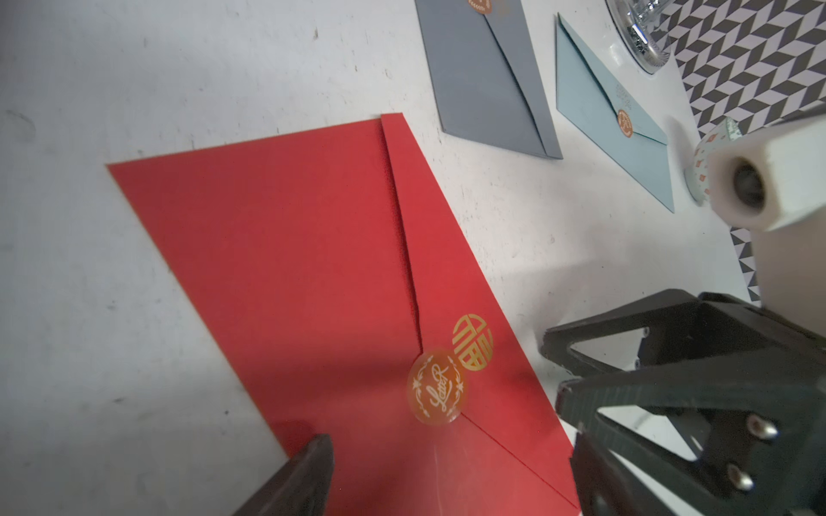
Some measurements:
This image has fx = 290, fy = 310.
Prompt: Picture a shutter sliding down over the image from the top. Which gets covered first: the light blue envelope or the round orange seal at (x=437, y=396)?
Response: the light blue envelope

Prompt: If you read the image row by row starting at the bottom edge, which of the light blue envelope or the round orange seal comes up first?
Response: the round orange seal

Prompt: Suppose someone rolled the light blue envelope directly at the round orange seal. Would it head toward the left or right of the photo?
Response: left

Prompt: Seen from the camera, which direction should I sweep my arm to get from the light blue envelope over to the round orange seal: left or right?
Response: left

Prompt: A list sorted from nearest to farthest from the camera puts the round orange seal before the light blue envelope. Is that order correct or wrong?
Response: correct

